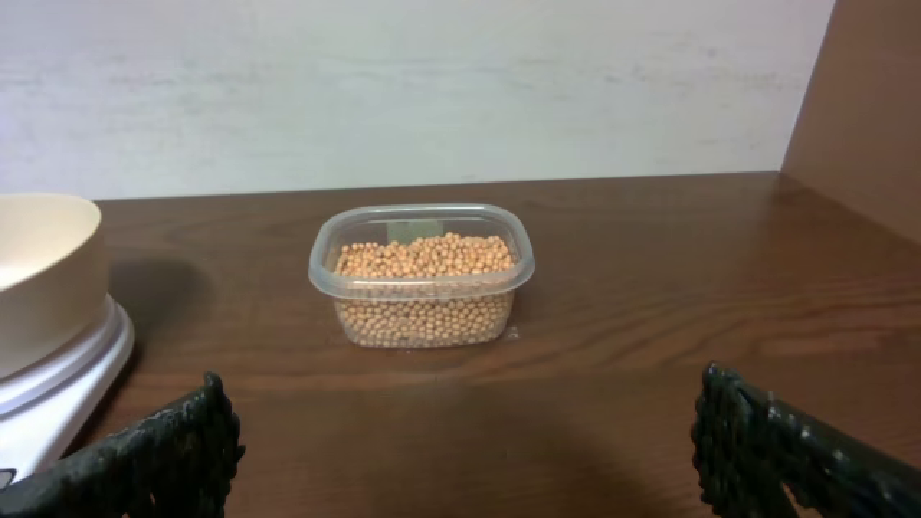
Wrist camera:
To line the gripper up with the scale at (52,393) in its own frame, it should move 248 mm left and 123 mm down.
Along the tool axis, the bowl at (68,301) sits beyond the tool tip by 168 mm.
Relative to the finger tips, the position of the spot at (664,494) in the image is lower.
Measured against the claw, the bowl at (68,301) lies left.
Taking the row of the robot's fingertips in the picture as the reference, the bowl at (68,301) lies above it.
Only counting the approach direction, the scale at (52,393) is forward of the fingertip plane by 149 mm.
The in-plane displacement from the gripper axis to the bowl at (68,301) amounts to 234 mm left and 69 mm down.
